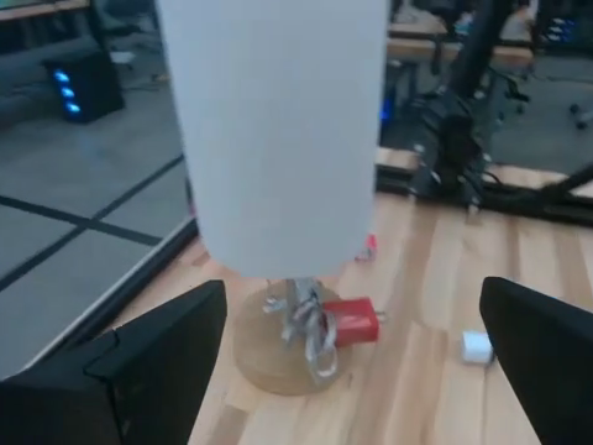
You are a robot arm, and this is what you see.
**Question:** fingertips—the red charger located at (353, 313) distance in millimeters? Leave out the unit.
**Answer:** 341

